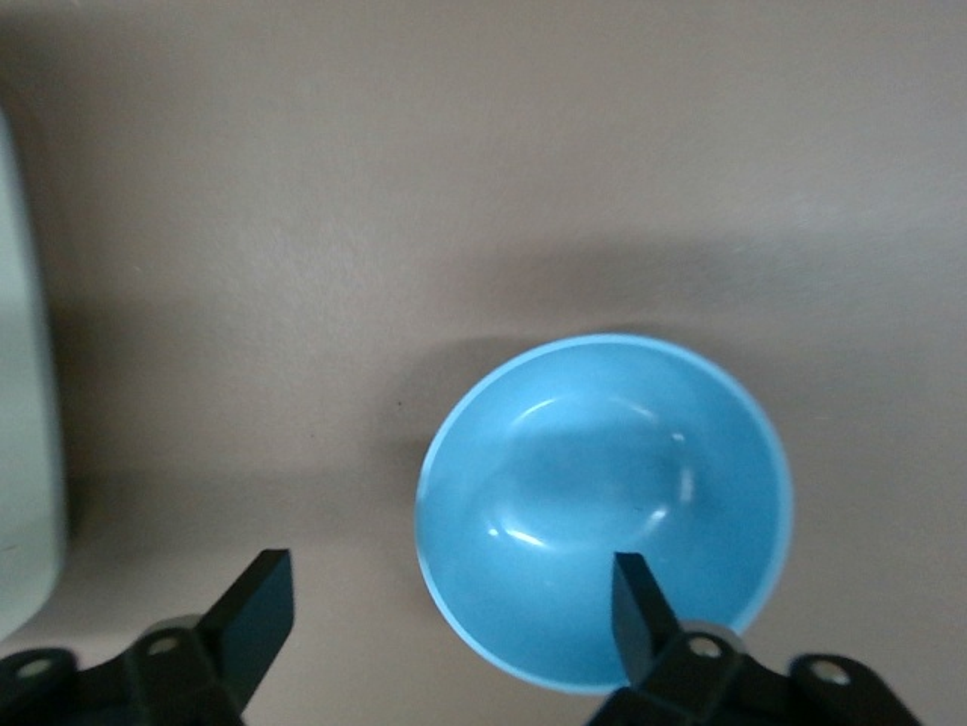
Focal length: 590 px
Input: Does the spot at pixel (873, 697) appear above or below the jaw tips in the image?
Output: Below.
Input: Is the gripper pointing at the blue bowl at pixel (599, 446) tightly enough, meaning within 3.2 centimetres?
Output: No.
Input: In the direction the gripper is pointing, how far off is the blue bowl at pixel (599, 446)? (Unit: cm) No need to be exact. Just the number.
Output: 8
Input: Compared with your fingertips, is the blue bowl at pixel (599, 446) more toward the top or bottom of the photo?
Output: Top.
